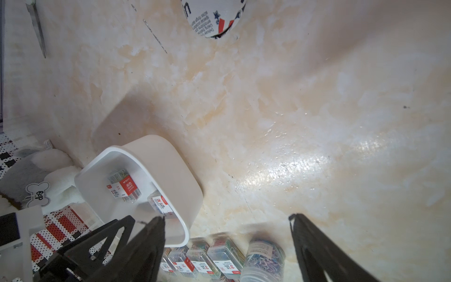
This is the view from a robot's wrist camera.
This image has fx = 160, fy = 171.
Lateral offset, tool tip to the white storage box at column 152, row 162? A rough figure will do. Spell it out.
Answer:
Left by ten centimetres
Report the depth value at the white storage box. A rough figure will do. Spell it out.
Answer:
Twenty centimetres
